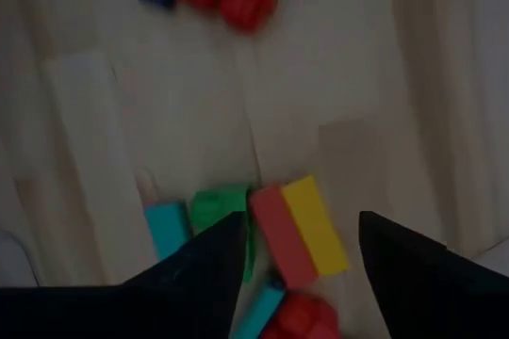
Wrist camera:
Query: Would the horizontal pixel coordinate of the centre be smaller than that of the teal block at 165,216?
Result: no
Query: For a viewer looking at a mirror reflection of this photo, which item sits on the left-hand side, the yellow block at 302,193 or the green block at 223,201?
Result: the yellow block
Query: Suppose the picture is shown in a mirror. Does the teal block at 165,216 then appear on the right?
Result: yes
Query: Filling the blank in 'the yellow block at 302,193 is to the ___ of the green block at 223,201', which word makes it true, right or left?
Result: right
